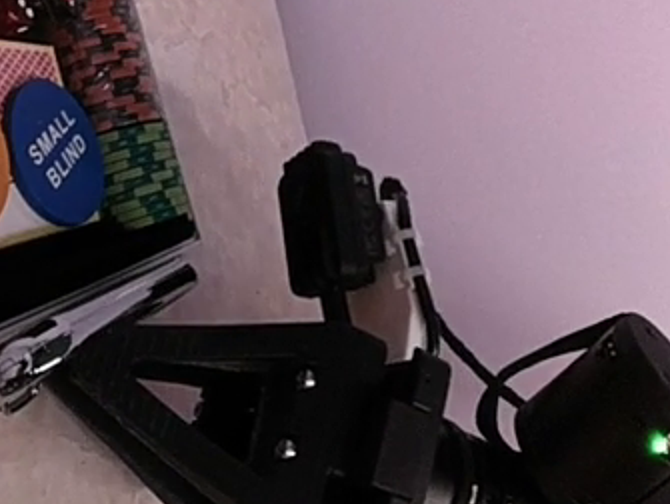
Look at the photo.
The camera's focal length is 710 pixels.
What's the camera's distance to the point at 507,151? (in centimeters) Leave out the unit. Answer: 64.6
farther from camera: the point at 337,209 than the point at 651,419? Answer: yep
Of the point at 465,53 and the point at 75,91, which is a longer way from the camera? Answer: point at 465,53
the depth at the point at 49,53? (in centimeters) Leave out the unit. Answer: 22.0
